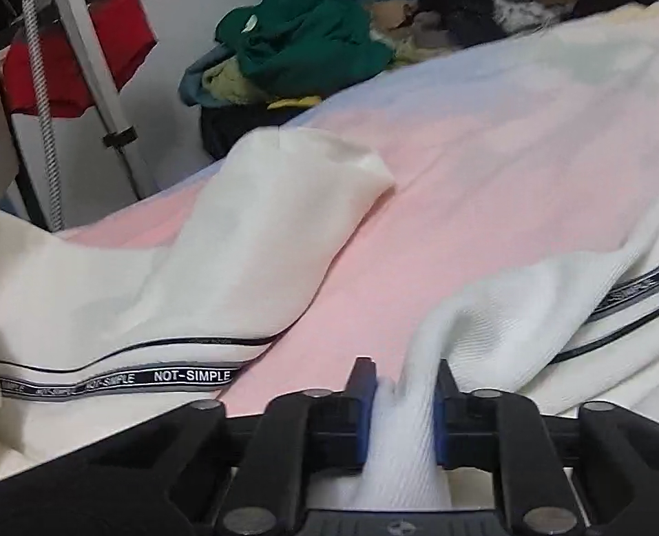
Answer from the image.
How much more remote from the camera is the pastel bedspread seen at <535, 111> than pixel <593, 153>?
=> around 5.8 centimeters
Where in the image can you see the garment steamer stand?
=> <74, 43>
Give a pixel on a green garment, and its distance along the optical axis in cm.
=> <301, 43>, 117.1 centimeters
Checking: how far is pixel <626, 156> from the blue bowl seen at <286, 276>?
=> No blue bowl in view, so I can't say.
